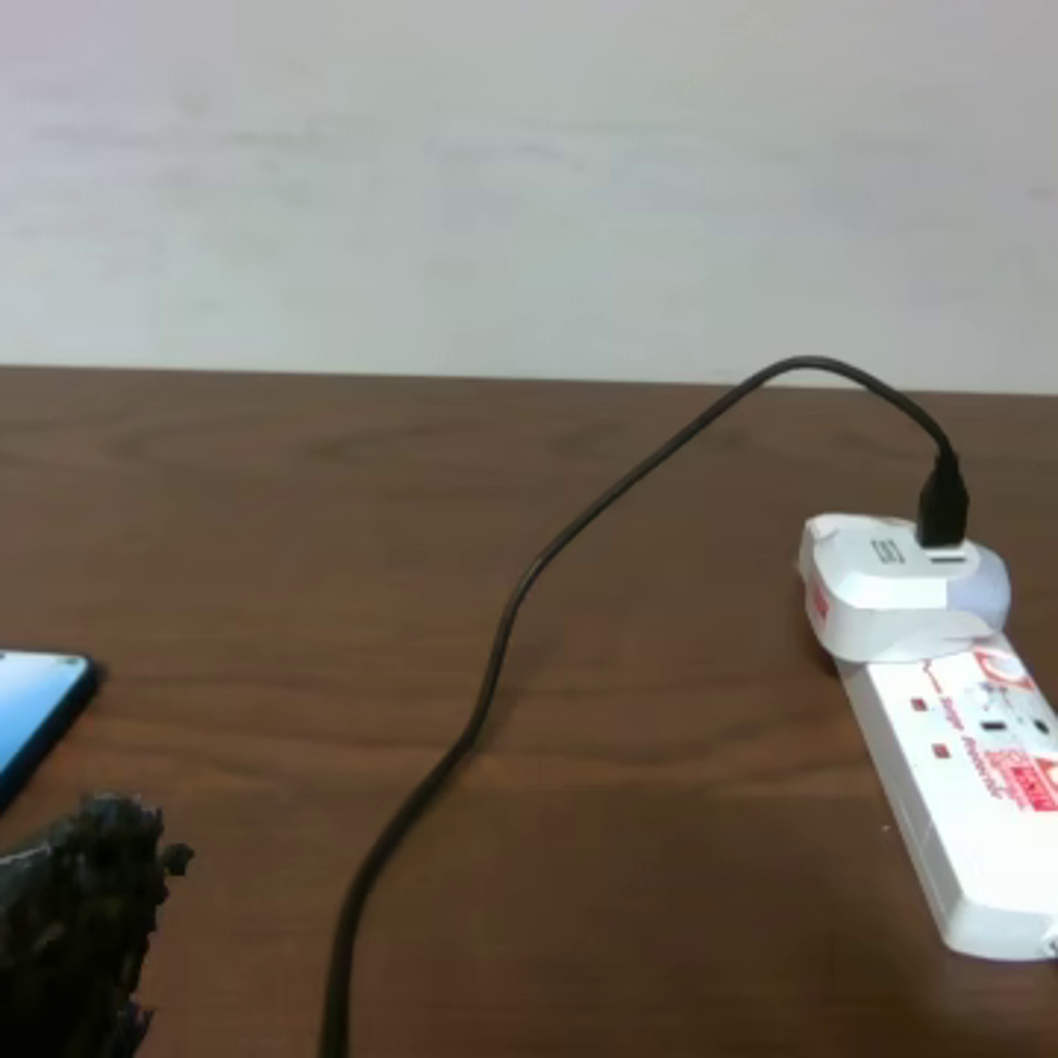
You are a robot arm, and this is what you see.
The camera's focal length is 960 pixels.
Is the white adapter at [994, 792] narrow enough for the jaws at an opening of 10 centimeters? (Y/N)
Y

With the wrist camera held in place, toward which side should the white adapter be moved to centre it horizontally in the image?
left

